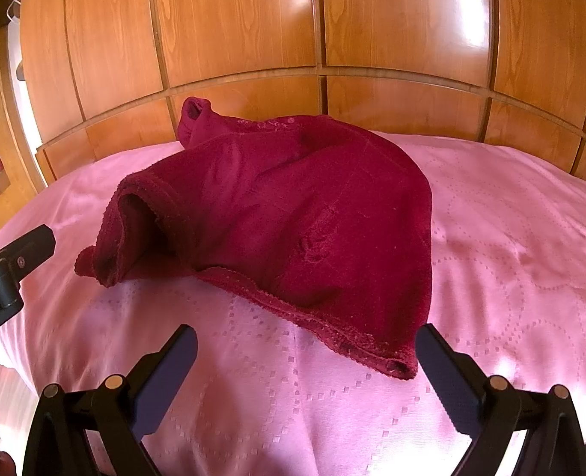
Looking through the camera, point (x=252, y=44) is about 45 centimeters away.
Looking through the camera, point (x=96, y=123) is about 58 centimeters away.
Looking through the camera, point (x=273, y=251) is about 25 centimeters away.
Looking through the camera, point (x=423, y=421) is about 14 centimeters away.
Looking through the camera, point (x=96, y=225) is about 36 centimeters away.
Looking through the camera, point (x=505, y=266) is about 23 centimeters away.
